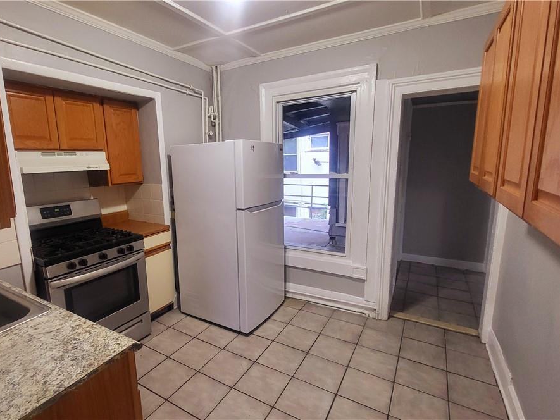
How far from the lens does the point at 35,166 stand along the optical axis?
5.44 ft

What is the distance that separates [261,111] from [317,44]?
76cm

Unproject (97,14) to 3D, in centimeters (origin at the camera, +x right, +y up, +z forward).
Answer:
(-128, 136, 180)

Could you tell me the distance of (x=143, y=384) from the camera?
5.89 ft

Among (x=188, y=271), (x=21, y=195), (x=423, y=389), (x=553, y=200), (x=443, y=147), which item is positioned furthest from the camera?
(x=443, y=147)

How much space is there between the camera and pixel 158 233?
2.43 m

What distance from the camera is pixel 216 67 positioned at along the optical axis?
296cm

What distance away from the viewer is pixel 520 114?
1.16 metres

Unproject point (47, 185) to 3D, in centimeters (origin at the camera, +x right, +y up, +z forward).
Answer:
(-191, 20, 207)

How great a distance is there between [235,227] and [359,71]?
1660mm

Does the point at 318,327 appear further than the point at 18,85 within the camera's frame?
Yes

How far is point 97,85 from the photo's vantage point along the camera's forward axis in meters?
1.91

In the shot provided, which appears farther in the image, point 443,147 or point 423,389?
point 443,147

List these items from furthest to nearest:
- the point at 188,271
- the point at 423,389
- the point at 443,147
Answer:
1. the point at 443,147
2. the point at 188,271
3. the point at 423,389

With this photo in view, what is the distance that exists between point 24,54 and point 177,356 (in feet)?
7.45

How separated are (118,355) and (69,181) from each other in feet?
6.60

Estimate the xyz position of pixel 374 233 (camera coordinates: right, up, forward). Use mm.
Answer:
(814, -211, 2651)

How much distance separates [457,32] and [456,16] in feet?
0.34

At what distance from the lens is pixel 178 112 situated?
2.65 metres

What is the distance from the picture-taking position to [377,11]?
6.85ft

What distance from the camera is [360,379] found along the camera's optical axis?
1995 mm

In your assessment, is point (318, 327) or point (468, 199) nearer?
point (318, 327)

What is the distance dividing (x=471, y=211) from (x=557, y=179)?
3777mm
